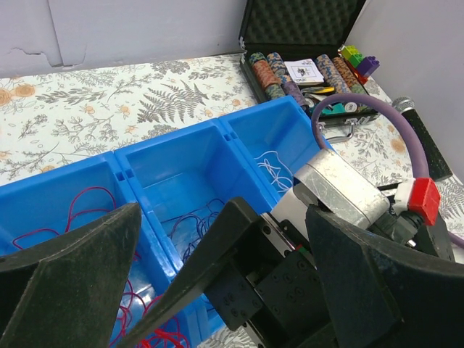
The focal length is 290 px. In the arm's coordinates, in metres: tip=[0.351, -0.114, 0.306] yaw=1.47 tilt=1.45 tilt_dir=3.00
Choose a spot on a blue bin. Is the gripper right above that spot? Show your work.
Blue bin: pixel (181, 156)
Going straight down, the gripper lands at: (208, 233)
Error right in the image ~ -0.005 m
Error up in the image ~ 0.186 m
Image right, in the arm's axes = (cos(yaw), sin(yaw)) = (cos(1.47), sin(1.47)) = (0.101, 0.995)
Image up, in the arm's axes = (-sin(yaw), cos(yaw)) = (-0.995, 0.101)
Move = error right * image right + error up * image up = -0.005 * (0.101, 0.995) + 0.186 * (-0.995, 0.101) = (-0.186, 0.014) m
Goal = tip + move = (0.351, -0.114) + (-0.186, 0.014) = (0.165, -0.100) m
Distance to move = sqrt((-0.186)**2 + 0.014**2) = 0.187 m
Lined up (within 0.02 m)? 0.187 >= 0.02, so no
